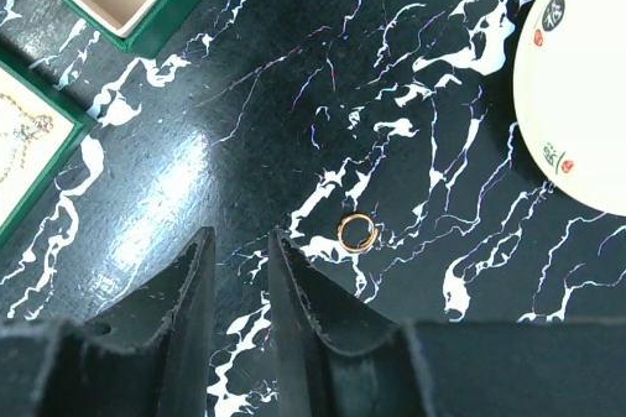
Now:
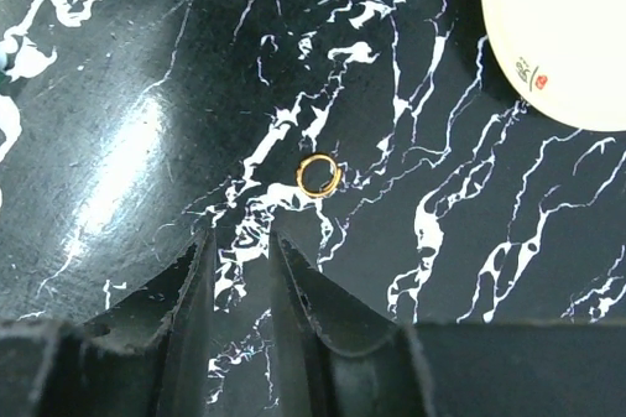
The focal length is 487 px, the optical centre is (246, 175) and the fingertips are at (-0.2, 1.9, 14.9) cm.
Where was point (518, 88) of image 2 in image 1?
[545, 170]
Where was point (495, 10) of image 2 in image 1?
[525, 100]
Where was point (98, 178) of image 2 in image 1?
[163, 216]
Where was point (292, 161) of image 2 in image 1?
[334, 217]
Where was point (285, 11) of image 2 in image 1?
[339, 88]
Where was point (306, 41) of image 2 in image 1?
[355, 114]
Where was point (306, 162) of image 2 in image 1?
[347, 219]
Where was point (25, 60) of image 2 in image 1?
[115, 110]
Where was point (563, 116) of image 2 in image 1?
[587, 199]
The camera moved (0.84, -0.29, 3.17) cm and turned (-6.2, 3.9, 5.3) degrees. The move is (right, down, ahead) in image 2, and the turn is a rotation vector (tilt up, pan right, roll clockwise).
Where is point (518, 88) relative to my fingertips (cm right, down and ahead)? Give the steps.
Match in image 1: (545, 170)
Lens distortion: small
Corrected for the turn = (545, 170) rotated by (6.2, -3.9, -5.3) degrees = (500, 93)
Parallax in x = 500 - 518 = -18 px
Pixels from centre = 500 - 246 = 254 px
Depth = (focal length * move right - pixels from centre * move ahead) / parallax = (487 * 0.84 - 254 * 3.17) / (-18) = (409.08 - 805.18) / (-18) = -396.1 / (-18) = 22.0 cm
Right of the camera ~ 12.5 cm
Down from the camera ~ -4.0 cm
From the fingertips = (right, down, depth) - fingertips = (12.5, -4.0, 22.0) - (-0.2, 1.9, 14.9) = (12.7, -5.9, 7.1) cm
If I closed now, would that point be between the fingertips? no
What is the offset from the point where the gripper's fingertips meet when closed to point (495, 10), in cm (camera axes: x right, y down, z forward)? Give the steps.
Match in image 1: (525, 100)
Lens distortion: small
Corrected for the turn = (525, 100) rotated by (6.2, -3.9, -5.3) degrees = (479, 25)
Parallax in x = 479 - 495 = -16 px
Pixels from centre = 479 - 246 = 233 px
Depth = (focal length * move right - pixels from centre * move ahead) / parallax = (487 * 0.84 - 233 * 3.17) / (-16) = (409.08 - 738.61) / (-16) = -329.53 / (-16) = 20.6 cm
Right of the camera ~ 10.7 cm
Down from the camera ~ -7.1 cm
From the fingertips = (right, down, depth) - fingertips = (10.7, -7.1, 20.6) - (-0.2, 1.9, 14.9) = (10.9, -9.0, 5.7) cm
If I closed now, would that point be between the fingertips? no
